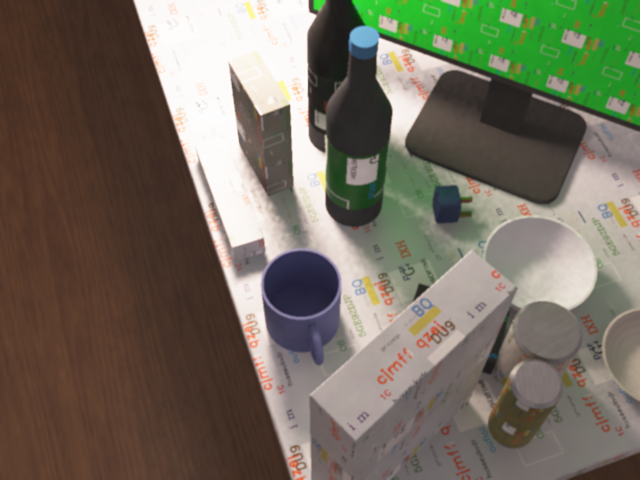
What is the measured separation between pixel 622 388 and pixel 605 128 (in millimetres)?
403

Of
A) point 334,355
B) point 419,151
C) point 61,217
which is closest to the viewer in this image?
point 334,355

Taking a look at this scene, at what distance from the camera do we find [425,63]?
4.056 ft

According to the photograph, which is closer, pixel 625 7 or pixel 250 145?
pixel 625 7

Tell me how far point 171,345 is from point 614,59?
3.813 feet

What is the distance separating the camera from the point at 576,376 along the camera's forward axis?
3.209 feet

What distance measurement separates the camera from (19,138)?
82.98 inches

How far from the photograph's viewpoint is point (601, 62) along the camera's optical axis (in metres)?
0.974

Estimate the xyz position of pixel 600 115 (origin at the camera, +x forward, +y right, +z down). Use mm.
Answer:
(1040, 349, -155)

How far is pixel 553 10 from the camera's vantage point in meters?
0.948

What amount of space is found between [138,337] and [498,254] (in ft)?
3.318

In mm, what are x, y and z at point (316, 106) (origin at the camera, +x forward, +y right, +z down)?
(1077, -5, -172)

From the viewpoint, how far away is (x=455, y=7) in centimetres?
101.1

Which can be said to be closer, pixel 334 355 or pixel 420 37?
pixel 334 355

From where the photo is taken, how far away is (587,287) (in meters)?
1.000

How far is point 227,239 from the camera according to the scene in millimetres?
1061

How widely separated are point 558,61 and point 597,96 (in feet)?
0.219
